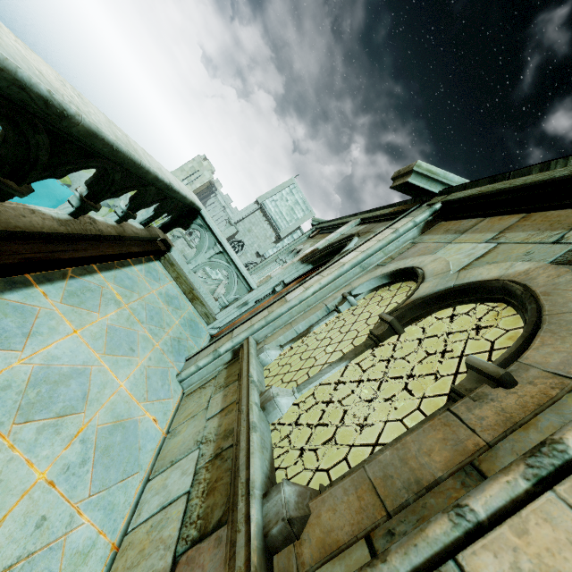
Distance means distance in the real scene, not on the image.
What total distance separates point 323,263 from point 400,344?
3.54 m

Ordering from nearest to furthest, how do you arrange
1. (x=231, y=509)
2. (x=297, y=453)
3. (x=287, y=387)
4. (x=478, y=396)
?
1. (x=478, y=396)
2. (x=231, y=509)
3. (x=297, y=453)
4. (x=287, y=387)

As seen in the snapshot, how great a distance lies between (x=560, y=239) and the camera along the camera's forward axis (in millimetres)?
1853

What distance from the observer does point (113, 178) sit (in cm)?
267

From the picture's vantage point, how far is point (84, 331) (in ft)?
8.37

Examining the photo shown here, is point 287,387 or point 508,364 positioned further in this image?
point 287,387

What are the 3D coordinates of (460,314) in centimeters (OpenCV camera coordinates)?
(121, 20, 198)

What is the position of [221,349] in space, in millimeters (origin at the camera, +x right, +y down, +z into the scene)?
(-797, 786, 3520)

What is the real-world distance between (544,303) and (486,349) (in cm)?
1093

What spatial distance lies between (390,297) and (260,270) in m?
7.38

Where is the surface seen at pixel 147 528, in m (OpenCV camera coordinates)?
(-0.82, 1.44, 1.69)

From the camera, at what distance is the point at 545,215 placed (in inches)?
87.3

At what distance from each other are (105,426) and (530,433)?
100 inches

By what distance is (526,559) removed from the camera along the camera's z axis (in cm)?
64

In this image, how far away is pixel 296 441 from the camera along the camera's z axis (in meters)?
2.15

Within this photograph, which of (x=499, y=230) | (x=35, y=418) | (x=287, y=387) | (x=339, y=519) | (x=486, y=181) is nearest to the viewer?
(x=339, y=519)

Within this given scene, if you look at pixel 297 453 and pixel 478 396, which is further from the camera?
pixel 297 453

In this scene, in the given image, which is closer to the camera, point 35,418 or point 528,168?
point 35,418

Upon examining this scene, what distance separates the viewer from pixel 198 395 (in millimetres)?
3078

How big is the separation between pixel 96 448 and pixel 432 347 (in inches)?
459

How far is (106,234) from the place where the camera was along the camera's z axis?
3354 millimetres

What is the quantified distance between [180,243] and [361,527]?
1415 inches

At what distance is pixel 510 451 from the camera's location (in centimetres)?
98
